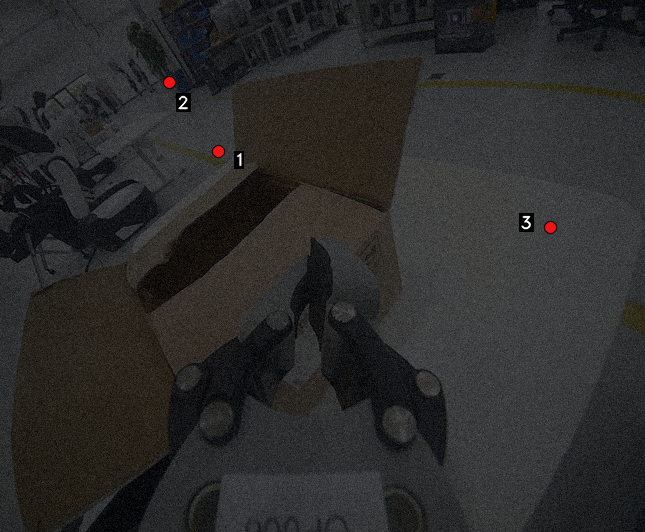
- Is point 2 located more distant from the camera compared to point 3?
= yep
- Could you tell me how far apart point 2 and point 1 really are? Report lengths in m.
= 4.04
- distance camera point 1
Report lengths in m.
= 2.52
